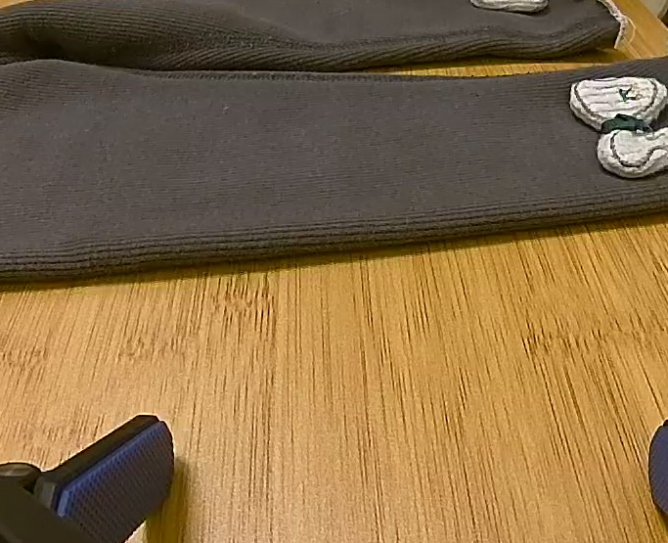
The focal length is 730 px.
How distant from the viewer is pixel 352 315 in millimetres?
188

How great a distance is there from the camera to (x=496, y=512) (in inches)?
5.61

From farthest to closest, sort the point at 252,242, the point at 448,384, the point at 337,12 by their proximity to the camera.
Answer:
the point at 337,12
the point at 252,242
the point at 448,384

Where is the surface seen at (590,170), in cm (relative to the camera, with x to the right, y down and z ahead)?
(8.0, -3.2, 21.8)

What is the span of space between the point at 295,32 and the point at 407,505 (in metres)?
0.20

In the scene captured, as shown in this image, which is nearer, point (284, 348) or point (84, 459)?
point (84, 459)

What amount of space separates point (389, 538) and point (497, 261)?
8.8cm

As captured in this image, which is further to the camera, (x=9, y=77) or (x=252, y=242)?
(x=9, y=77)

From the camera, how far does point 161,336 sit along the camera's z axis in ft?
0.61

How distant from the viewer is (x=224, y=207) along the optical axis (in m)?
0.21

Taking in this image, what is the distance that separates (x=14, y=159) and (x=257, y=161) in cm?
9.0

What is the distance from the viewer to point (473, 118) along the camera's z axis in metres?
0.24

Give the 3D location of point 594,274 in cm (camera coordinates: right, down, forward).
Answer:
(7.1, 0.1, 19.3)

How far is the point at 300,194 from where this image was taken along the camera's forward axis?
0.707ft

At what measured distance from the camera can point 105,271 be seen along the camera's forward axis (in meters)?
0.20

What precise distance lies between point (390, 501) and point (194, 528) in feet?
0.14

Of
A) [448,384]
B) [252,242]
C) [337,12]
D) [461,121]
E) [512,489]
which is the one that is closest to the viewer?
[512,489]

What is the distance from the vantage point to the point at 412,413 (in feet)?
0.54

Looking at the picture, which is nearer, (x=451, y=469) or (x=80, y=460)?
(x=80, y=460)

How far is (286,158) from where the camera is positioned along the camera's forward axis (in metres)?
0.23

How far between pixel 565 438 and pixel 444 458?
2.8 cm

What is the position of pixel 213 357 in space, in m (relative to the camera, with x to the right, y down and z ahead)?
(-0.030, 0.021, 0.180)

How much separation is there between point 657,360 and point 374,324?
72 millimetres
